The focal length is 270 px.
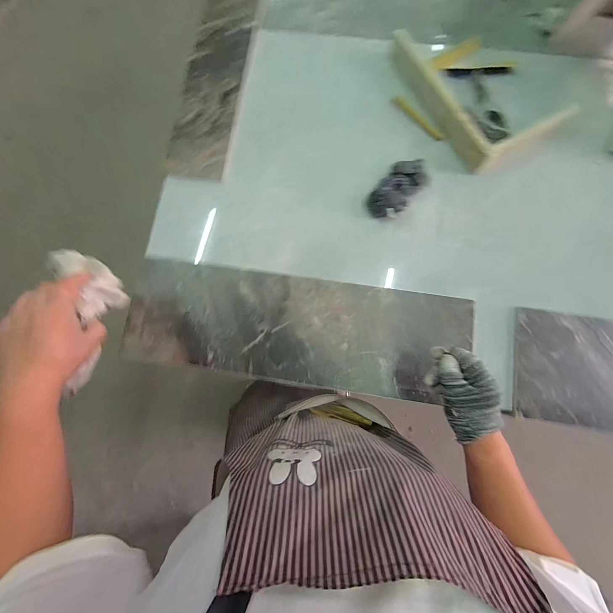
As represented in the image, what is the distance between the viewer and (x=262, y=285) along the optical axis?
51.2 centimetres

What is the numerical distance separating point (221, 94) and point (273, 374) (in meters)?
0.590

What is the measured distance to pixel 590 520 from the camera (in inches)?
53.48

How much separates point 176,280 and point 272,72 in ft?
1.617

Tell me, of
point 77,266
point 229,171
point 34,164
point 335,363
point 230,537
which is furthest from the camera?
point 34,164

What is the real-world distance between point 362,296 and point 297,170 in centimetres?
30.1

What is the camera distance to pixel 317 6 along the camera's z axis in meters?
0.618

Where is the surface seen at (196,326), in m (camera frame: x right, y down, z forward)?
(-0.202, 0.036, 0.504)

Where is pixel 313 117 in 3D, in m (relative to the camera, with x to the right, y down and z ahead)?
(0.016, -0.402, 0.582)

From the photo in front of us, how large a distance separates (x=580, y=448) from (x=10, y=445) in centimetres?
207.8

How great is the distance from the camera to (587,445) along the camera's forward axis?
4.432 feet

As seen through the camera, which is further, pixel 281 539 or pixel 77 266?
pixel 77 266

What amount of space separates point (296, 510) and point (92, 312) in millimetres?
349

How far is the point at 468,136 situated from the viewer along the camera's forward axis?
1.684 feet

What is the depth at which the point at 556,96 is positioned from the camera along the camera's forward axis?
2.034ft

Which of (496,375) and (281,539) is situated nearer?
(281,539)

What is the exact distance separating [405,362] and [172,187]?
548 mm

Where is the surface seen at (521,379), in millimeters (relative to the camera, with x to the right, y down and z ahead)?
(373, 127, 476)

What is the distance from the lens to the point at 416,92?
563mm

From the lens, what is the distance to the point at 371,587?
199mm

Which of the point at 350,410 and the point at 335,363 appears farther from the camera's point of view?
the point at 350,410

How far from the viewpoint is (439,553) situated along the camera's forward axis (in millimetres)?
238

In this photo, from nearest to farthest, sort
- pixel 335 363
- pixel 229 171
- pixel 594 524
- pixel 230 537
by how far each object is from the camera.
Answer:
pixel 230 537 → pixel 335 363 → pixel 229 171 → pixel 594 524
